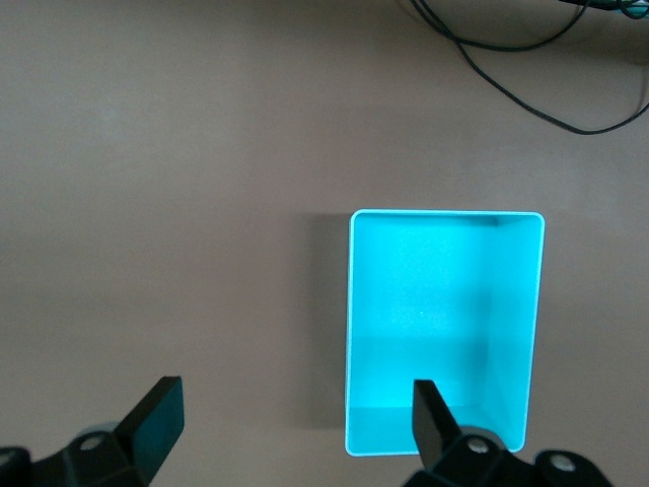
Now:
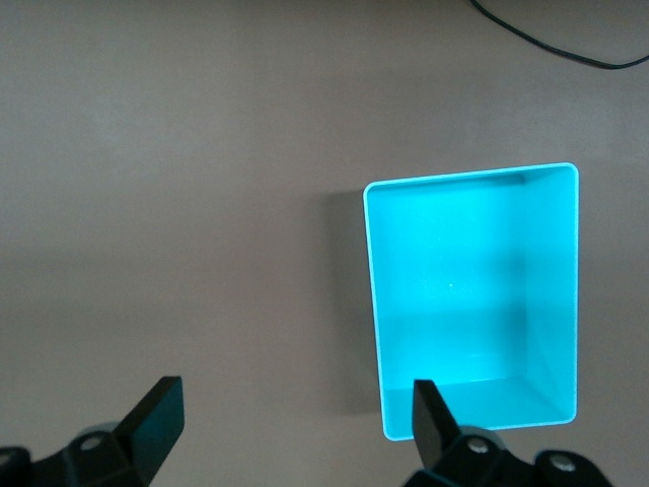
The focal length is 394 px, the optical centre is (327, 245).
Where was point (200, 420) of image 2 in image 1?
hidden
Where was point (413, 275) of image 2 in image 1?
[387, 300]
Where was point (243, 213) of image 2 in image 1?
[234, 223]
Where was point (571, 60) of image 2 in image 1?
[547, 121]
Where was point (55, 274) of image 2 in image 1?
[37, 261]
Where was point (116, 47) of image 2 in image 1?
[131, 51]
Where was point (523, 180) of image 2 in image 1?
[496, 223]
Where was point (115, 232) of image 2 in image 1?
[104, 227]
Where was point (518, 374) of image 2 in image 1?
[475, 403]
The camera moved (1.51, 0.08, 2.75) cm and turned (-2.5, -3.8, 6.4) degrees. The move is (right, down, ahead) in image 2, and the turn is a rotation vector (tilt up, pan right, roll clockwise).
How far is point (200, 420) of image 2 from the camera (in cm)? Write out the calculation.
Match in image 1: hidden, so can't triangulate
Depth ~ 57.2 cm
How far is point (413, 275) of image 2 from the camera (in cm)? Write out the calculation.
Match in image 1: (387, 300)
Lens distortion: small
Without the rotation = (387, 300) rotated by (2.5, 3.8, -6.4) degrees = (419, 275)
Disparity in x = 419 - 413 = 6 px, too small to triangulate
Depth ~ 54.2 cm
